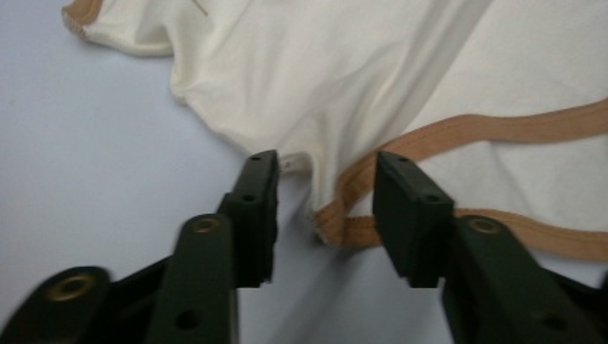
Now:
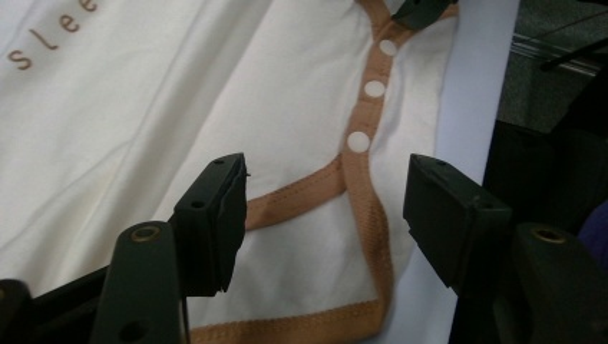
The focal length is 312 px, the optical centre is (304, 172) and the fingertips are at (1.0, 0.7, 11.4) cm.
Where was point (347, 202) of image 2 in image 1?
out of view
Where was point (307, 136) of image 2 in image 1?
[581, 69]
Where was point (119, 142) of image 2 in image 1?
[386, 42]
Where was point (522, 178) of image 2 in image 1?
out of view
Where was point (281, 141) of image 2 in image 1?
[552, 68]
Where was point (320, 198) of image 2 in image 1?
[596, 129]
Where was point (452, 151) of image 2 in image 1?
out of view
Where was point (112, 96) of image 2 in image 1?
[378, 2]
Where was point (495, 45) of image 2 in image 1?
out of view
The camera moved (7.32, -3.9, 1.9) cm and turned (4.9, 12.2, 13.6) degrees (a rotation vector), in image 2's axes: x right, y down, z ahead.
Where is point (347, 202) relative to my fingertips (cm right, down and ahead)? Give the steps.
In image 1: out of view, so can't triangulate
Depth by eye ≈ 12.4 cm
Right of the camera = (x - centre x) · depth / focal length = (347 - 304) · 12.4 / 312 = 1.7 cm
Down from the camera = (y - centre y) · depth / focal length = (202 - 172) · 12.4 / 312 = 1.2 cm
Offset = (right, down, depth) - fingertips = (1.7, 1.2, 12.4) - (1.0, 0.7, 11.4) = (0.7, 0.5, 1.0) cm
Would closing now pinch that exact spot? maybe
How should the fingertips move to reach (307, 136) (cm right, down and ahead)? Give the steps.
In image 1: (581, 69)
Lens distortion: small
Corrected for the turn = (581, 69) rotated by (-4.9, -12.2, -13.6) degrees = (452, 64)
Parallax in x = 452 - 307 = 145 px
Pixels from centre = 452 - 304 = 148 px
Depth = (focal length · move right - pixels from centre · move ahead) / parallax = (312 · 7.32 - 148 · 1.9) / 145 = (2283.84 - 281.2) / 145 = 2002.64 / 145 = 13.8 cm
Right of the camera = (x - centre x) · depth / focal length = (307 - 304) · 13.8 / 312 = 0.1 cm
Down from the camera = (y - centre y) · depth / focal length = (136 - 172) · 13.8 / 312 = -1.6 cm
Offset = (right, down, depth) - fingertips = (0.1, -1.6, 13.8) - (1.0, 0.7, 11.4) = (-0.9, -2.3, 2.4) cm
Would closing now pinch that exact spot? no
